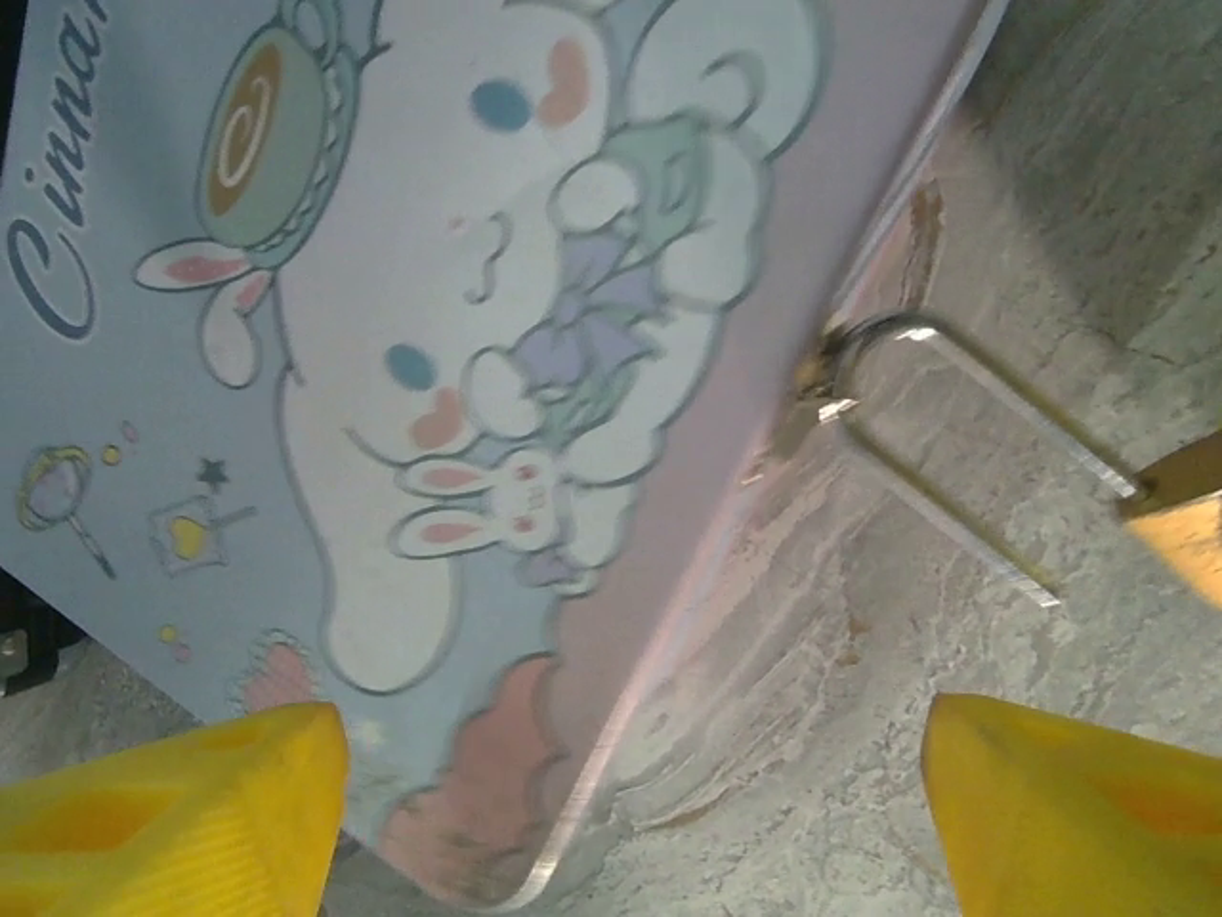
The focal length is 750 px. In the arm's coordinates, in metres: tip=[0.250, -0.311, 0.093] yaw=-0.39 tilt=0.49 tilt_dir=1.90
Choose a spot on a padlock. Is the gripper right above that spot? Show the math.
Padlock: at (1169, 507)
Going straight down, the gripper lands at: (740, 583)
Offset right in the picture ≈ 0.067 m
Offset up in the picture ≈ 0.026 m
Picture right, in the arm's axes = (cos(yaw), sin(yaw)) = (cos(-0.39), sin(-0.39)) = (0.925, -0.380)
Picture up, in the arm's axes = (-sin(yaw), cos(yaw)) = (0.380, 0.925)
Move = offset right × picture right + offset up × picture up = 0.067 × (0.925, -0.380) + 0.026 × (0.380, 0.925) = (0.072, -0.001) m
New position = tip + move = (0.250, -0.311) + (0.072, -0.001) = (0.322, -0.312) m
Distance to move = √(0.072² + (-0.001)²) = 0.072 m
Lined up (within 0.02 m)? 0.072 ≥ 0.02, so no
